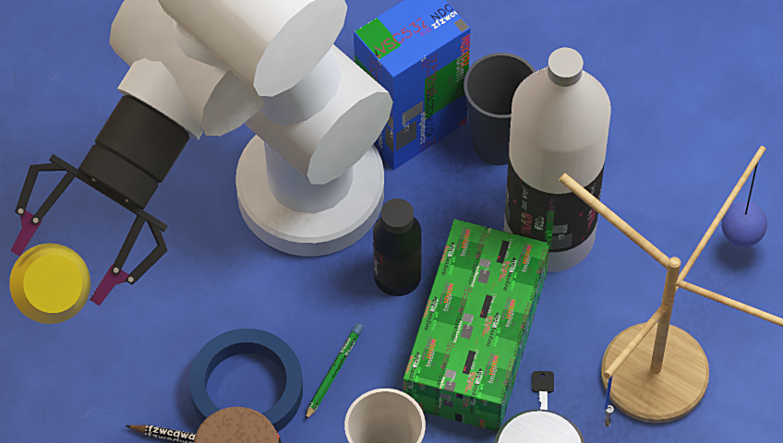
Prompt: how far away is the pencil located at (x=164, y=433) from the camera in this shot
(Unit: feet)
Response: About 8.8 feet from the camera.

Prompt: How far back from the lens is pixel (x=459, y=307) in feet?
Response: 8.8 feet.

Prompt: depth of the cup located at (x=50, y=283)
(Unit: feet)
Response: About 8.1 feet from the camera.

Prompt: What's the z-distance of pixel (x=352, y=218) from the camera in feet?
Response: It's about 9.0 feet away.

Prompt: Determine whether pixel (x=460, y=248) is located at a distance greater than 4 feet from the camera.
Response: yes

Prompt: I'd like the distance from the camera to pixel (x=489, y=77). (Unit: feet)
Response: Approximately 9.1 feet.

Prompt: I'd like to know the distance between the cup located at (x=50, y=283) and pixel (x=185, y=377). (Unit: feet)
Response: It's about 0.9 feet.

